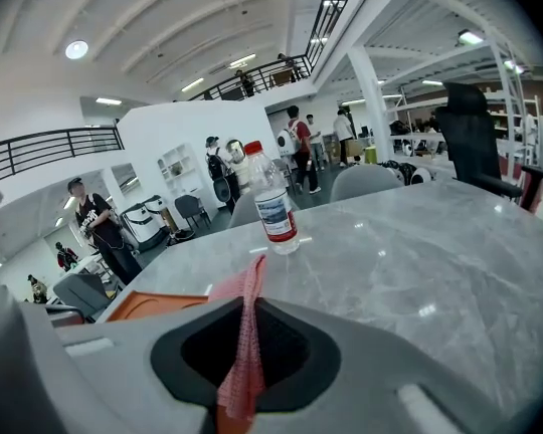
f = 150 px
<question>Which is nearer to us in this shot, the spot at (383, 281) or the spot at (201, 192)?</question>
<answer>the spot at (383, 281)</answer>
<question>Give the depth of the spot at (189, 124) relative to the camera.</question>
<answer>about 9.3ft</answer>
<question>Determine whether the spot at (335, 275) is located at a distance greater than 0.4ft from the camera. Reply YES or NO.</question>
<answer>YES</answer>
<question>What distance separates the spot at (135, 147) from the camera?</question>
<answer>about 9.3ft</answer>
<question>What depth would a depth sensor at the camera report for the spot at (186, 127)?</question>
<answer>about 9.3ft</answer>
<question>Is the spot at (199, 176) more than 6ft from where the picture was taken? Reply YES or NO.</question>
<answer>YES</answer>
